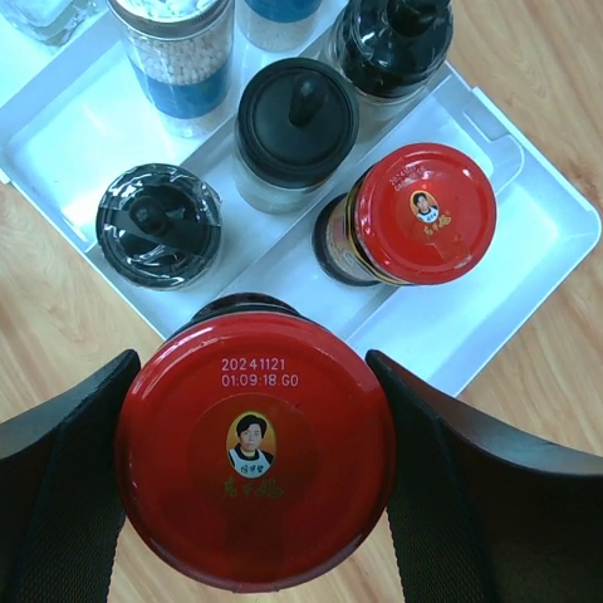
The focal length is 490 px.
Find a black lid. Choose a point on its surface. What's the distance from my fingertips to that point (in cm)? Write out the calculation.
Where the fingertips would meet: at (256, 366), depth ~ 14.9 cm
Black lid: at (297, 116), depth ~ 22.8 cm
Forward = object depth - fingertip depth = 22.8 - 14.9 = 7.9 cm
Right of the fingertips ~ 1.9 cm
Down from the fingertips ~ -10.6 cm
Distance = sqrt(forward**2 + right**2 + down**2) = sqrt(7.9**2 + 1.9**2 + (-10.6)**2) = 13.4 cm
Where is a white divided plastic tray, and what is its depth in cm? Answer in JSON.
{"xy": [59, 119], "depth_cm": 34.1}
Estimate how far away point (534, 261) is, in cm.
36.8
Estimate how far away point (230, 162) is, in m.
0.350
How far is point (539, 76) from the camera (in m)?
0.369
